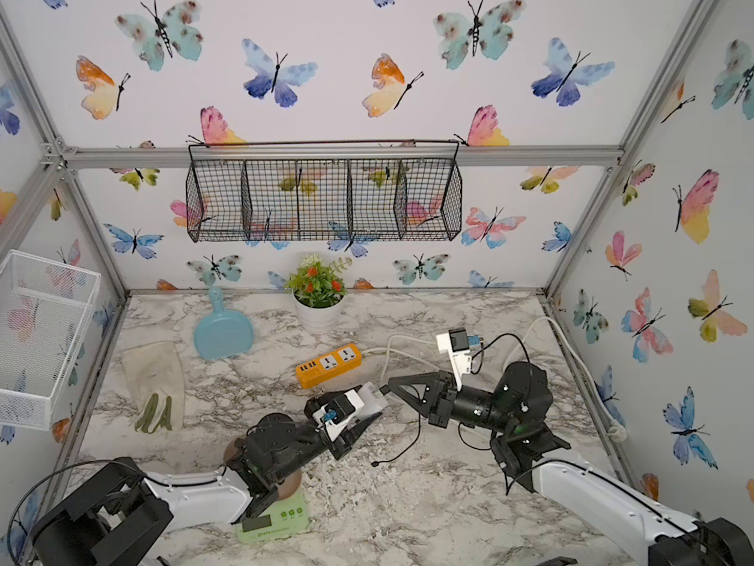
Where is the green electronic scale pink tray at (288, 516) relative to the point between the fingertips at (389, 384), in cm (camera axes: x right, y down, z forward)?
-17.0, 25.6, 10.4
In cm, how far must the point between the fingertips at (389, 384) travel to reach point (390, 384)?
0.4
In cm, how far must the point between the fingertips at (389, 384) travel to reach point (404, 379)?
2.8
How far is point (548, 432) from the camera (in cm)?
65.6
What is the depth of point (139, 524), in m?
0.448
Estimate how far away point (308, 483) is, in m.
0.899
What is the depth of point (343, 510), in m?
0.868
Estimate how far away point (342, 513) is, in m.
0.863
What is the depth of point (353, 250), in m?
1.173
